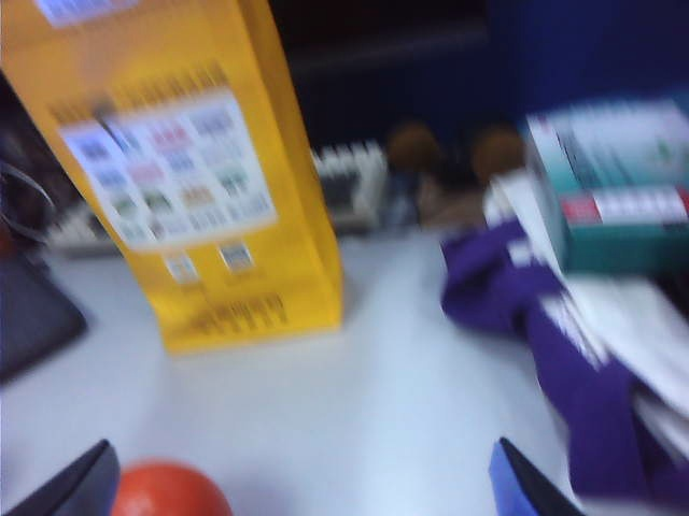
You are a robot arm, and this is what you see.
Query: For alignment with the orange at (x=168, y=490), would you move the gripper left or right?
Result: left
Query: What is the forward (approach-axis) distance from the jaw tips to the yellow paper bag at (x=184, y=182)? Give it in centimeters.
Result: 22.9
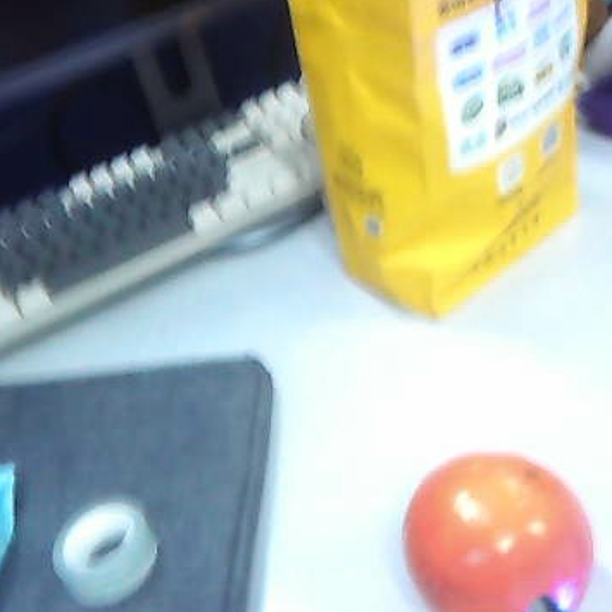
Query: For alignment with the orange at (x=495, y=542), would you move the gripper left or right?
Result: right
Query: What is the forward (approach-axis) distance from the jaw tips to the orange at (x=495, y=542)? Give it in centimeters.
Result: 15.2
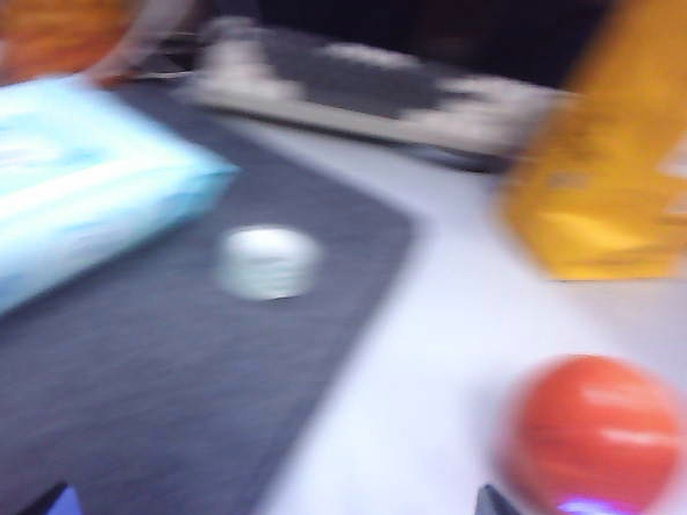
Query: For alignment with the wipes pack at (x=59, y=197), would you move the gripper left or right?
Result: left
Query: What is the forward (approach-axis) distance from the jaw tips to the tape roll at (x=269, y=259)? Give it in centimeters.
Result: 18.6
